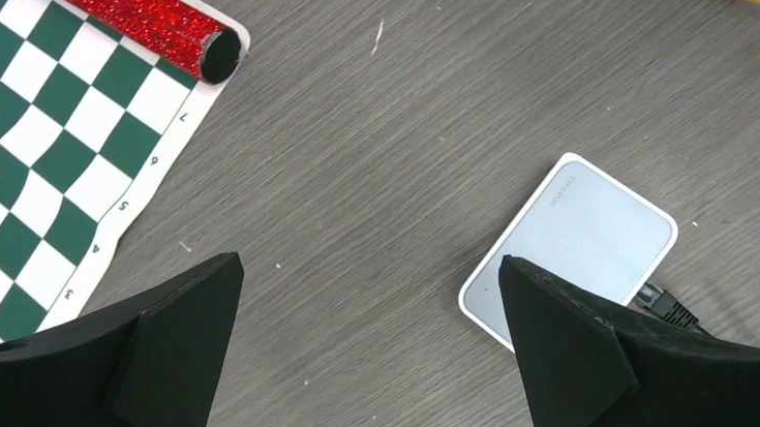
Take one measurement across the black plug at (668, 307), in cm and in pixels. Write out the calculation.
Real size: about 3.3 cm
Edge pixels: (637, 292), (698, 322)
Apparent size = sqrt((698 - 637)^2 + (322 - 292)^2) = 68 px
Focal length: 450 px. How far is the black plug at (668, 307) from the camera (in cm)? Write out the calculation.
Distance from the camera = focal length * real size / apparent size = 450 * 3.3 / 68 = 21.8 cm
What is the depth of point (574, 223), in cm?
23.0
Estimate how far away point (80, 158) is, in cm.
31.7
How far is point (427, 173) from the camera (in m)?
0.271
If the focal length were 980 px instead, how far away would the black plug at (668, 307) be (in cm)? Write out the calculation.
Distance from the camera = focal length * real size / apparent size = 980 * 3.3 / 68 = 47.6 cm
